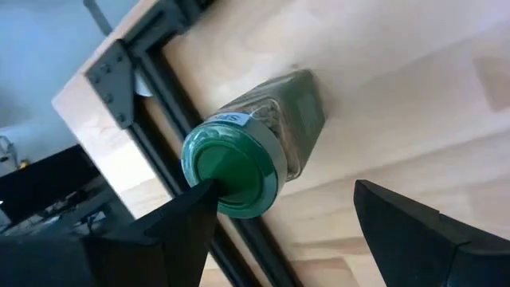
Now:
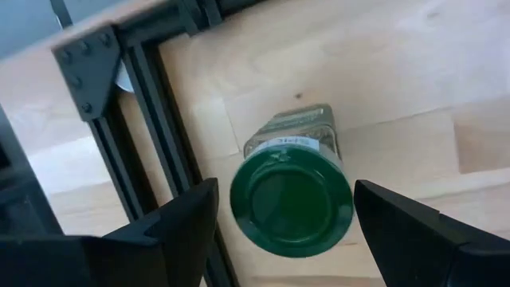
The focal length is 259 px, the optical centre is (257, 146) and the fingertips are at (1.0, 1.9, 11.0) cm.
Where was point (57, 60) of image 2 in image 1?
[90, 82]
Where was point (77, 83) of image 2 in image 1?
[108, 98]
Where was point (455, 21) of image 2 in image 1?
out of view
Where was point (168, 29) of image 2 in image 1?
[161, 33]
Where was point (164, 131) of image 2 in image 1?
[182, 124]
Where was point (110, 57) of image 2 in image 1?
[125, 70]
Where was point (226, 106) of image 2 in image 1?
[231, 90]
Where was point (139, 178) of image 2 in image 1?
[177, 170]
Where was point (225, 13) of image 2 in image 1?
[205, 4]
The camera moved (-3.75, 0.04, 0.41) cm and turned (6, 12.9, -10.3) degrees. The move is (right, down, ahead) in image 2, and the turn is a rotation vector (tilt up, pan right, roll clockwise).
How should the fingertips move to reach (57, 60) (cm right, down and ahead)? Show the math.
Same point in image 1: (90, 82)
Lens distortion: small
Without the rotation = (90, 82) rotated by (-6, -12.9, 10.3) degrees = (14, 62)
Parallax in x = 14 - 57 = -43 px
Pixels from centre = 14 - 257 = -243 px
Depth = (focal length * move right - pixels from centre * move ahead) / parallax = (259 * (-3.75) - (-243) * 0.41) / (-43) = (-971.25 - (-99.63)) / (-43) = -871.62 / (-43) = 20.3 cm
Right of the camera: about -15.9 cm
Down from the camera: about -6.8 cm
From the fingertips = (right, down, depth) - fingertips = (-15.9, -6.8, 20.3) - (1.0, 1.9, 11.0) = (-16.9, -8.7, 9.3) cm
Would closing now pinch that exact spot? no
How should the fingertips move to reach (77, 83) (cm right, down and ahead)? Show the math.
Same point in image 1: (108, 98)
Lens distortion: small
Without the rotation = (108, 98) rotated by (-6, -12.9, 10.3) degrees = (33, 84)
Parallax in x = 33 - 77 = -44 px
Pixels from centre = 33 - 257 = -224 px
Depth = (focal length * move right - pixels from centre * move ahead) / parallax = (259 * (-3.75) - (-224) * 0.41) / (-44) = (-971.25 - (-91.84)) / (-44) = -879.41 / (-44) = 20.0 cm
Right of the camera: about -14.1 cm
Down from the camera: about -4.9 cm
From the fingertips = (right, down, depth) - fingertips = (-14.1, -4.9, 20.0) - (1.0, 1.9, 11.0) = (-15.1, -6.8, 9.0) cm
Would closing now pinch that exact spot? no
